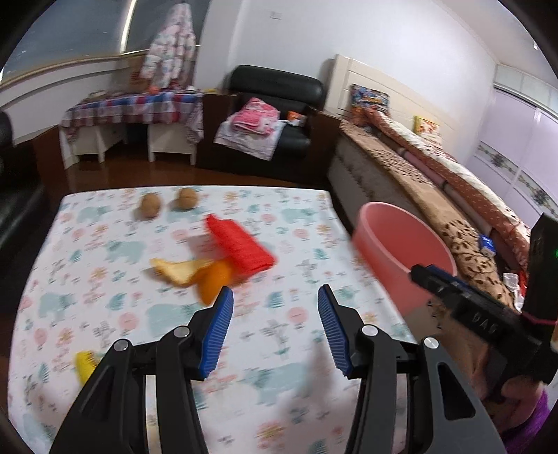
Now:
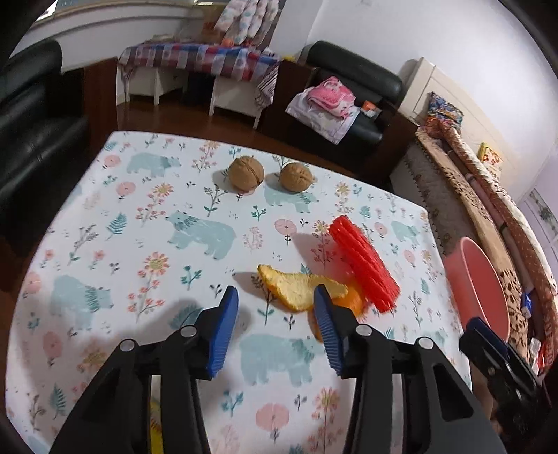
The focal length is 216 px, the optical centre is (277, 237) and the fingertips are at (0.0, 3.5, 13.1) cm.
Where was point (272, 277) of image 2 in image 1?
[165, 267]
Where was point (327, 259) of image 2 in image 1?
[211, 249]
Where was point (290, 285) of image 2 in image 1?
[179, 270]
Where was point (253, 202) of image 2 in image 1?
[157, 223]
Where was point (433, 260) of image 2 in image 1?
[332, 230]
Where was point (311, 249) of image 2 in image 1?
[199, 245]
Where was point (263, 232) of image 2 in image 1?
[164, 241]
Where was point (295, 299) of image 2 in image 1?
[180, 276]
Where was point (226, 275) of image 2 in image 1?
[138, 271]
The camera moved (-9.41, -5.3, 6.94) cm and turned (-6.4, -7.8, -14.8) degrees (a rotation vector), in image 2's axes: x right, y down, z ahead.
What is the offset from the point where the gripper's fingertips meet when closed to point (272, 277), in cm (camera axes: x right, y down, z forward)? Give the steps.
Match in image 1: (165, 267)
Lens distortion: too large to triangulate
Depth ≈ 15.8 cm
Right of the camera = (x - centre x) * depth / focal length = (272 - 277) * 15.8 / 216 = -0.4 cm
Down from the camera = (y - centre y) * depth / focal length = (277 - 237) * 15.8 / 216 = 2.9 cm
From the fingertips = (right, down, depth) - fingertips = (-0.4, 2.9, 15.8) - (0.0, 3.5, 13.1) = (-0.4, -0.6, 2.7) cm
Is that point where the fingertips would close? no
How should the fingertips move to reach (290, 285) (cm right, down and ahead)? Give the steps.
Match in image 1: (179, 270)
Lens distortion: too large to triangulate
Depth ≈ 16.2 cm
Right of the camera = (x - centre x) * depth / focal length = (290 - 277) * 16.2 / 216 = 1.0 cm
Down from the camera = (y - centre y) * depth / focal length = (285 - 237) * 16.2 / 216 = 3.6 cm
From the fingertips = (right, down, depth) - fingertips = (1.0, 3.6, 16.2) - (0.0, 3.5, 13.1) = (1.0, 0.1, 3.1) cm
Is that point where the fingertips would close? no
